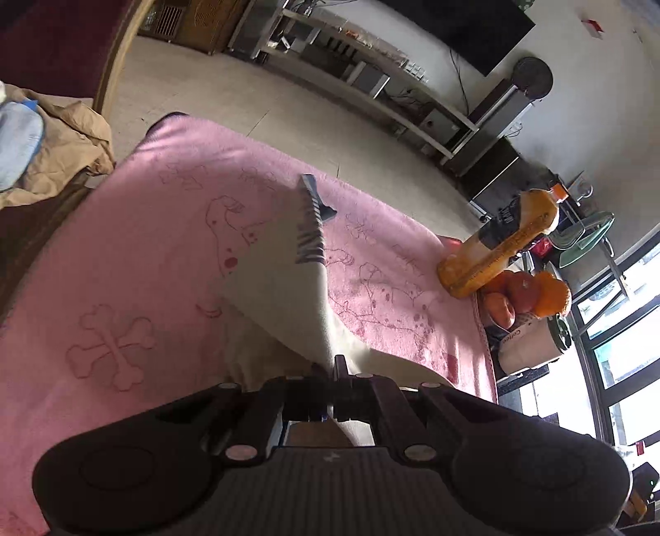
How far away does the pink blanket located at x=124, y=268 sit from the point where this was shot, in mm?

276

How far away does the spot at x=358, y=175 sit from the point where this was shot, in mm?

1486

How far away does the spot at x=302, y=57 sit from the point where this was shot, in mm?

1734

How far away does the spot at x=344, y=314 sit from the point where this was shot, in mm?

404

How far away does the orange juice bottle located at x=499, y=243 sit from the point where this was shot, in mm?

479

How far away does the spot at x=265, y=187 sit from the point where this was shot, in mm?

456

